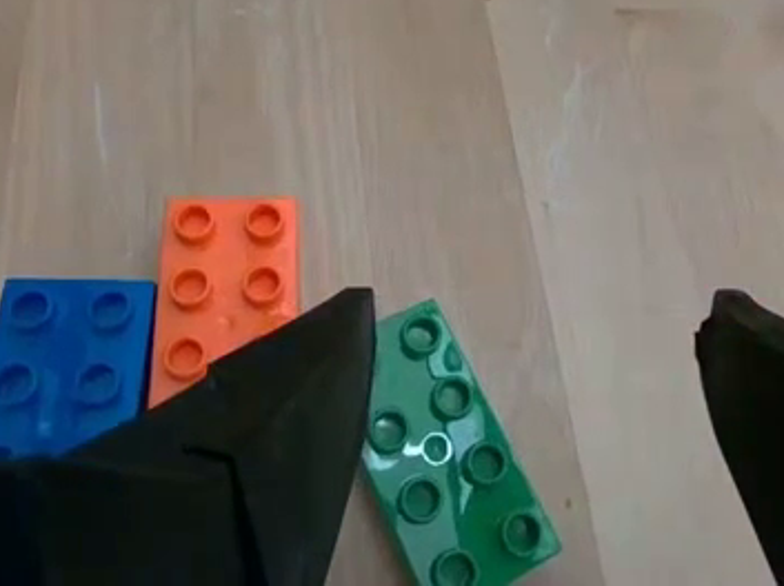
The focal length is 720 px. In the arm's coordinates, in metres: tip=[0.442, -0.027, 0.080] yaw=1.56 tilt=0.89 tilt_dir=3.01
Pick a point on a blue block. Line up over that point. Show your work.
Blue block: at (63, 369)
Going straight down, the gripper lands at: (477, 413)
Error right in the image ≈ -0.090 m
Error up in the image ≈ 0.005 m
Image right, in the arm's axes = (cos(yaw), sin(yaw)) = (cos(1.56), sin(1.56)) = (0.011, 1.000)
Image up, in the arm's axes = (-sin(yaw), cos(yaw)) = (-1.000, 0.011)
Move = error right · image right + error up · image up = -0.090 · (0.011, 1.000) + 0.005 · (-1.000, 0.011) = (-0.006, -0.090) m
Target = tip + move = (0.442, -0.027) + (-0.006, -0.090) = (0.436, -0.117) m
Length of the move = √((-0.006)² + (-0.090)²) = 0.090 m
Lined up already (within 0.02 m)? 0.090 ≥ 0.02, so no
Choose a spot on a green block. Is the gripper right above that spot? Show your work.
Green block: at (445, 440)
Going straight down, the gripper lands at: (477, 413)
Error right in the image ≈ -0.007 m
Error up in the image ≈ -0.006 m
Image right, in the arm's axes = (cos(yaw), sin(yaw)) = (cos(1.56), sin(1.56)) = (0.011, 1.000)
Image up, in the arm's axes = (-sin(yaw), cos(yaw)) = (-1.000, 0.011)
Move = error right · image right + error up · image up = -0.007 · (0.011, 1.000) + (-0.006) · (-1.000, 0.011) = (0.006, -0.007) m
Target = tip + move = (0.442, -0.027) + (0.006, -0.007) = (0.448, -0.034) m
Length of the move = √(0.006² + (-0.007)²) = 0.009 m
Lined up (within 0.02 m)? 0.009 < 0.02, so yes
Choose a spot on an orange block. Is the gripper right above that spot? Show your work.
Orange block: at (225, 296)
Going straight down, the gripper lands at: (477, 413)
Error right in the image ≈ -0.059 m
Error up in the image ≈ 0.023 m
Image right, in the arm's axes = (cos(yaw), sin(yaw)) = (cos(1.56), sin(1.56)) = (0.011, 1.000)
Image up, in the arm's axes = (-sin(yaw), cos(yaw)) = (-1.000, 0.011)
Move = error right · image right + error up · image up = -0.059 · (0.011, 1.000) + 0.023 · (-1.000, 0.011) = (-0.024, -0.059) m
Target = tip + move = (0.442, -0.027) + (-0.024, -0.059) = (0.418, -0.086) m
Length of the move = √((-0.024)² + (-0.059)²) = 0.064 m
Lined up (within 0.02 m)? 0.064 ≥ 0.02, so no
